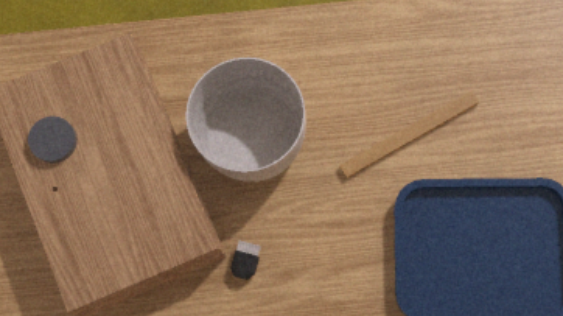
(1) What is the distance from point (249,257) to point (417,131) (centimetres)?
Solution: about 18.0 cm
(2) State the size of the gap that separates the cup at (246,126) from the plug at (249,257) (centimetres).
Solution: about 5.0 cm
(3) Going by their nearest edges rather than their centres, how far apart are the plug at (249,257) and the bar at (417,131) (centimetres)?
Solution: about 9.4 cm
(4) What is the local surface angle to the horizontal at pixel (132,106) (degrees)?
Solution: about 0 deg
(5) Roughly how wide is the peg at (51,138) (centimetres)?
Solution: about 3.7 cm
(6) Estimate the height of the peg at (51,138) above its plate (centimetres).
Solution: about 0.9 cm
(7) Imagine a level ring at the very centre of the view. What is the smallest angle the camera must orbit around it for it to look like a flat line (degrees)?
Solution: about 76 deg
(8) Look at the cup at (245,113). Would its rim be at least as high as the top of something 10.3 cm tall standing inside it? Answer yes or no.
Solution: no
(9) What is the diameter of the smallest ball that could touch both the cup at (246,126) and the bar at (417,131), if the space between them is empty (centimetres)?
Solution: about 3.6 cm
